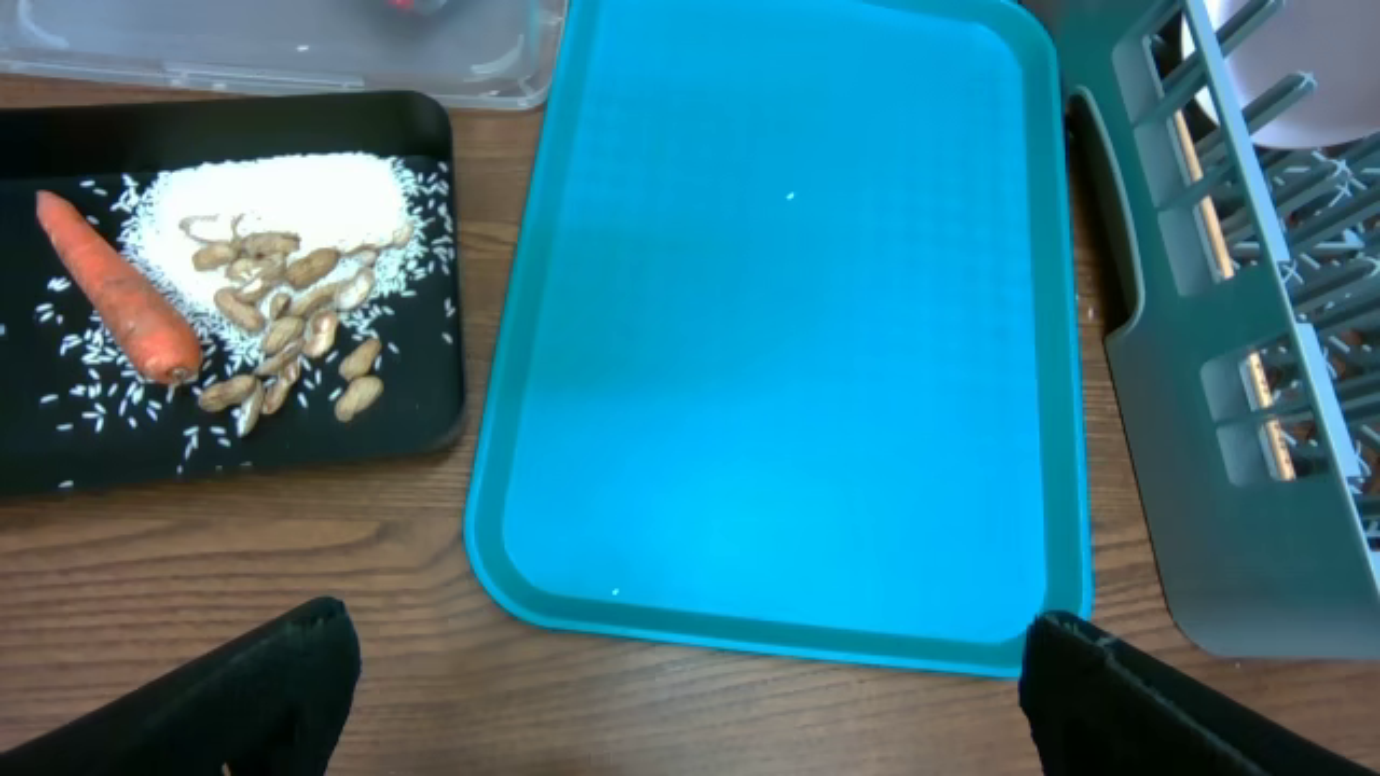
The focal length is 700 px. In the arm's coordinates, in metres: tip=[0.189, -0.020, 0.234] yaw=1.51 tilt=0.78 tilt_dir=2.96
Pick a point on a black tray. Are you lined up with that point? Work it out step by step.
Black tray: at (74, 143)
Going straight down, the gripper lands at: (626, 621)
Error right in the picture ≈ -0.280 m
Error up in the picture ≈ 0.220 m
Picture right, in the arm's axes = (cos(yaw), sin(yaw)) = (cos(1.51), sin(1.51)) = (0.061, 0.998)
Picture up, in the arm's axes = (-sin(yaw), cos(yaw)) = (-0.998, 0.061)
Move = error right · picture right + error up · picture up = -0.280 · (0.061, 0.998) + 0.220 · (-0.998, 0.061) = (-0.237, -0.266) m
Target = tip + move = (0.189, -0.020) + (-0.237, -0.266) = (-0.048, -0.286) m
Distance to move = √((-0.237)² + (-0.266)²) = 0.356 m
Lined up (within 0.02 m)? 0.356 ≥ 0.02, so no
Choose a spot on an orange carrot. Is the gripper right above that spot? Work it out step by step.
Orange carrot: at (156, 337)
Going straight down, the gripper lands at: (626, 621)
Error right in the picture ≈ -0.213 m
Error up in the picture ≈ 0.117 m
Picture right, in the arm's axes = (cos(yaw), sin(yaw)) = (cos(1.51), sin(1.51)) = (0.061, 0.998)
Picture up, in the arm's axes = (-sin(yaw), cos(yaw)) = (-0.998, 0.061)
Move = error right · picture right + error up · picture up = -0.213 · (0.061, 0.998) + 0.117 · (-0.998, 0.061) = (-0.130, -0.205) m
Target = tip + move = (0.189, -0.020) + (-0.130, -0.205) = (0.059, -0.225) m
Distance to move = √((-0.130)² + (-0.205)²) = 0.243 m
Lined up (within 0.02 m)? 0.243 ≥ 0.02, so no
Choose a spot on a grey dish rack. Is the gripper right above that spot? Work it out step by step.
Grey dish rack: at (1243, 225)
Going straight down, the gripper lands at: (626, 621)
Error right in the picture ≈ 0.283 m
Error up in the picture ≈ 0.181 m
Picture right, in the arm's axes = (cos(yaw), sin(yaw)) = (cos(1.51), sin(1.51)) = (0.061, 0.998)
Picture up, in the arm's axes = (-sin(yaw), cos(yaw)) = (-0.998, 0.061)
Move = error right · picture right + error up · picture up = 0.283 · (0.061, 0.998) + 0.181 · (-0.998, 0.061) = (-0.163, 0.293) m
Target = tip + move = (0.189, -0.020) + (-0.163, 0.293) = (0.026, 0.273) m
Distance to move = √((-0.163)² + 0.293²) = 0.335 m
Lined up (within 0.02 m)? 0.335 ≥ 0.02, so no
